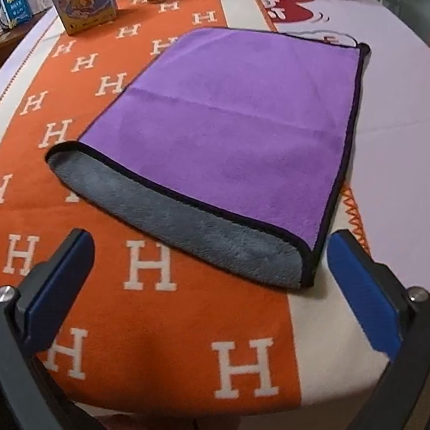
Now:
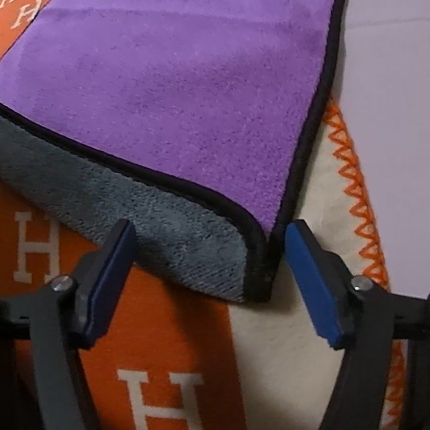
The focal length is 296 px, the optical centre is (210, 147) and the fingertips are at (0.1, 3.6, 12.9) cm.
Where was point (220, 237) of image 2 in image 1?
[286, 253]
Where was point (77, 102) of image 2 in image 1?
[184, 170]
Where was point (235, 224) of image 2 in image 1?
[294, 246]
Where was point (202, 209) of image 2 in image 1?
[276, 238]
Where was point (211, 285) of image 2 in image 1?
[281, 279]
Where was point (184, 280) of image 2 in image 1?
[264, 277]
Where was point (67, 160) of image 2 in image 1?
[181, 207]
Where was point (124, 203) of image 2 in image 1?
[226, 235]
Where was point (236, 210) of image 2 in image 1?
[295, 238]
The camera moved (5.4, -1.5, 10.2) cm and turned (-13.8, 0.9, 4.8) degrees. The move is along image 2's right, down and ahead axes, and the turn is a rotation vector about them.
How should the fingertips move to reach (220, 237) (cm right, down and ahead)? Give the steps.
Match in image 1: (286, 253)
Lens distortion: too large to triangulate
Estimated depth ≈ 11.9 cm
Right of the camera = (x - centre x) * depth / focal length = (220 - 210) * 11.9 / 296 = 0.4 cm
Down from the camera = (y - centre y) * depth / focal length = (237 - 147) * 11.9 / 296 = 3.6 cm
Offset = (right, down, depth) - fingertips = (0.4, 3.6, 11.9) - (0.1, 3.6, 12.9) = (0.3, 0.0, -1.0) cm
Between the fingers? yes
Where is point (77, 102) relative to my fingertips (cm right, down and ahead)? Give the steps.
Match in image 1: (184, 170)
Lens distortion: too large to triangulate
Estimated depth ≈ 18.0 cm
Right of the camera ≈ -8.7 cm
Down from the camera ≈ -3.0 cm
Offset = (right, down, depth) - fingertips = (-8.7, -3.0, 18.0) - (0.1, 3.6, 12.9) = (-8.8, -6.6, 5.1) cm
Between the fingers? no
